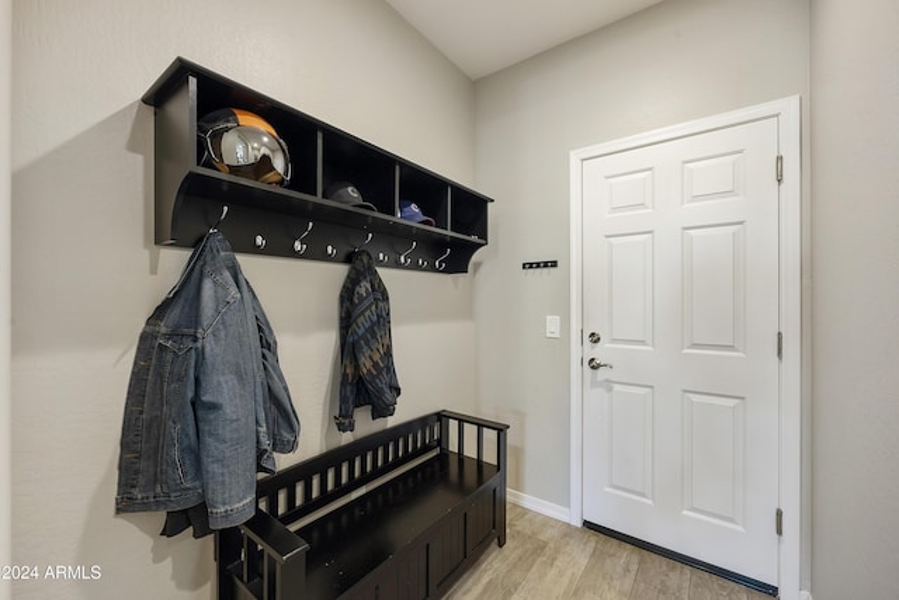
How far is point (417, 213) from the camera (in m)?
1.708
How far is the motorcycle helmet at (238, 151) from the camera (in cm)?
107.2
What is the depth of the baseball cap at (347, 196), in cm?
138.9
